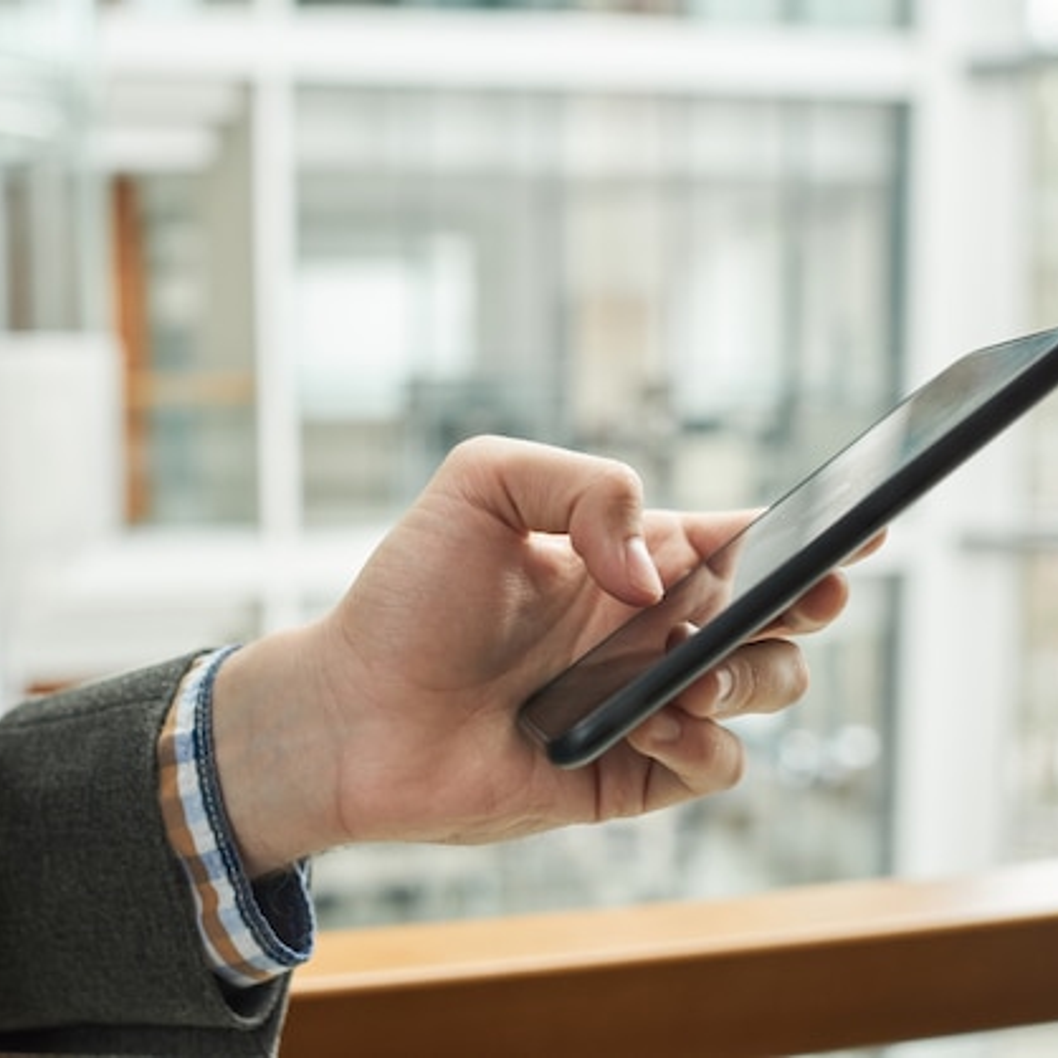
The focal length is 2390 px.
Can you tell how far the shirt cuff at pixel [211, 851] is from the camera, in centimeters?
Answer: 54 centimeters or so.
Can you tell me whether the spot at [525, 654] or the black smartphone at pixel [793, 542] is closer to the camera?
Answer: It looks like the black smartphone at pixel [793, 542] is nearer.
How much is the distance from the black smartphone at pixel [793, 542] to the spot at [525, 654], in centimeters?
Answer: Close to 10 centimeters.
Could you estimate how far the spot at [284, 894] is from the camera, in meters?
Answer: Its depth is about 0.55 meters.
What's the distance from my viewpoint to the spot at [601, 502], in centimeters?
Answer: That's 50 centimeters.
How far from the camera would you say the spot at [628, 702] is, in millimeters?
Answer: Somewhere near 486 millimeters.
